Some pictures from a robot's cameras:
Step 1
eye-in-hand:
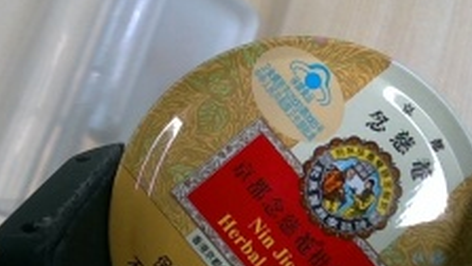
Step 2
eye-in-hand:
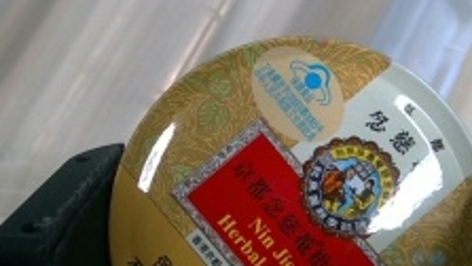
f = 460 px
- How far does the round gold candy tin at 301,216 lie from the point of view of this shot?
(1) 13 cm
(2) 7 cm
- (2)
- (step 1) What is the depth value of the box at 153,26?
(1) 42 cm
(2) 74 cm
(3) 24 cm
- (3)
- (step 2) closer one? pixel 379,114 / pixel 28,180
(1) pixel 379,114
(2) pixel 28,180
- (1)
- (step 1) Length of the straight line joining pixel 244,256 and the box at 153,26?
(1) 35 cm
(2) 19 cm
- (2)
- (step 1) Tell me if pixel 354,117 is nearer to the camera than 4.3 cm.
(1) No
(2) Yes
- (1)
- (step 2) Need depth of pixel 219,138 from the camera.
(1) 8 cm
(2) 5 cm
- (1)
